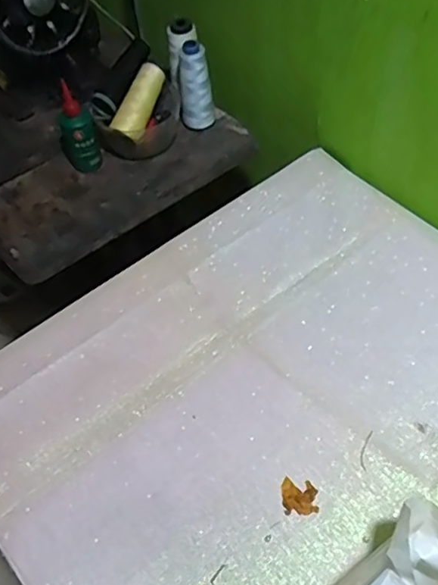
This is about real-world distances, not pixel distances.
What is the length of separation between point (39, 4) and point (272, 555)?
0.693 meters

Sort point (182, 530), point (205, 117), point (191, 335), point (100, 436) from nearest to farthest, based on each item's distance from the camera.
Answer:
point (182, 530)
point (100, 436)
point (191, 335)
point (205, 117)

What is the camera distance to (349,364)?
1.960 ft

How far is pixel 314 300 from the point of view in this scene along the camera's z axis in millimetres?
657

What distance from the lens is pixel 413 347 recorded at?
1.984ft

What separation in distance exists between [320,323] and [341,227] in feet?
0.477

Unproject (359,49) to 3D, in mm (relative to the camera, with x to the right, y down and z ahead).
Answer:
(158, -267, 674)

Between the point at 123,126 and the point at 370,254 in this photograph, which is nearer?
the point at 370,254

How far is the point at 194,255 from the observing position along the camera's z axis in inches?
27.71

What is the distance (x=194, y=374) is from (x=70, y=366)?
0.136 meters

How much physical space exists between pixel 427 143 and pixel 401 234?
0.345ft

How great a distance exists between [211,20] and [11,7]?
0.273m

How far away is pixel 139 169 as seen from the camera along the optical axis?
0.828 m

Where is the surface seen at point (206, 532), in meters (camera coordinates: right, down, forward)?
(-0.012, 0.222, 0.503)

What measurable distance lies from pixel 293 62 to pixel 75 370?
47.9cm

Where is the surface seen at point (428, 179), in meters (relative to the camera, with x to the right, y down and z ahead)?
(0.248, -0.130, 0.686)

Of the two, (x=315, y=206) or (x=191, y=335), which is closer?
(x=191, y=335)

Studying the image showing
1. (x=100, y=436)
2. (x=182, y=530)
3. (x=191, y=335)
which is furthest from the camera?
(x=191, y=335)

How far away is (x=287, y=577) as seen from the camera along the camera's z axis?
0.474m

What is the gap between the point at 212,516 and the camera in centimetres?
51.2

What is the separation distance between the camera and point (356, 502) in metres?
0.507

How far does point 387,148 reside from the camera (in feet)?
2.340

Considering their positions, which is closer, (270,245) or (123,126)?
(270,245)
